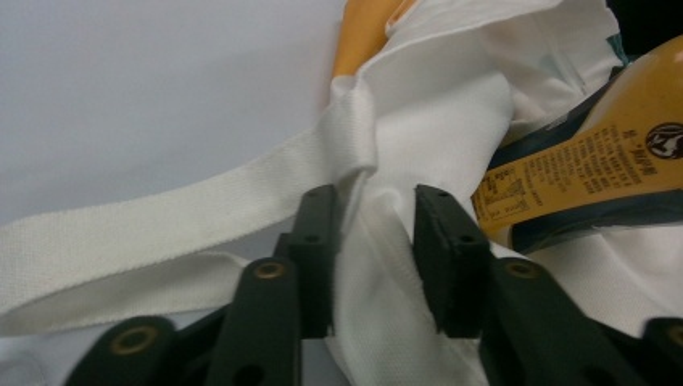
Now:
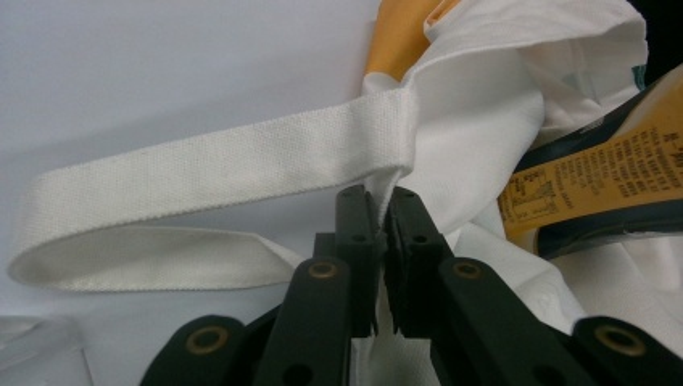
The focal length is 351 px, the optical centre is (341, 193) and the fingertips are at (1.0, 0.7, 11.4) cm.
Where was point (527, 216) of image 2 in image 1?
[500, 214]
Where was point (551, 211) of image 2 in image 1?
[523, 209]
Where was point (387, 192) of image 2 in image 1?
[353, 193]
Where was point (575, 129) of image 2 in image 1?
[543, 124]
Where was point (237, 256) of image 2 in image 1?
[208, 274]
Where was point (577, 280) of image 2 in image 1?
[556, 273]
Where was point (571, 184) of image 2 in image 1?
[539, 181]
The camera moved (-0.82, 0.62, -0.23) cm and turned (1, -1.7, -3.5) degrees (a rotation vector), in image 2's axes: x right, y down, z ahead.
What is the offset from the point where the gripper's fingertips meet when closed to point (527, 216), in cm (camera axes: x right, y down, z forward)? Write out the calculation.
Same point in image 1: (500, 214)
Lens distortion: small
Corrected for the turn = (500, 214) rotated by (-1, 1.7, 3.5) degrees = (511, 231)
Shift in x = 511 - 527 = -16 px
Pixels from centre = 511 - 341 = 170 px
Depth = (focal length × move right - pixels from centre × move ahead) / shift = (351 × (-0.82) - 170 × (-0.23)) / (-16) = (-287.82 - (-39.1)) / (-16) = -248.72 / (-16) = 15.5 cm
Right of the camera = (x - centre x) × depth / focal length = (527 - 341) × 15.5 / 351 = 8.2 cm
Down from the camera = (y - centre y) × depth / focal length = (216 - 193) × 15.5 / 351 = 1.0 cm
Offset = (right, down, depth) - fingertips = (8.2, 1.0, 15.5) - (1.0, 0.7, 11.4) = (7.2, 0.3, 4.1) cm
Between the fingers? no
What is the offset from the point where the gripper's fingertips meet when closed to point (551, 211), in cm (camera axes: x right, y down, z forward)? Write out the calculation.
Same point in image 1: (523, 209)
Lens distortion: small
Corrected for the turn = (523, 209) rotated by (-1, 1.7, 3.5) degrees = (535, 227)
Shift in x = 535 - 551 = -16 px
Pixels from centre = 535 - 341 = 194 px
Depth = (focal length × move right - pixels from centre × move ahead) / shift = (351 × (-0.82) - 194 × (-0.23)) / (-16) = (-287.82 - (-44.62)) / (-16) = -243.2 / (-16) = 15.2 cm
Right of the camera = (x - centre x) × depth / focal length = (551 - 341) × 15.2 / 351 = 9.1 cm
Down from the camera = (y - centre y) × depth / focal length = (211 - 193) × 15.2 / 351 = 0.8 cm
Offset = (right, down, depth) - fingertips = (9.1, 0.8, 15.2) - (1.0, 0.7, 11.4) = (8.1, 0.1, 3.8) cm
Between the fingers? no
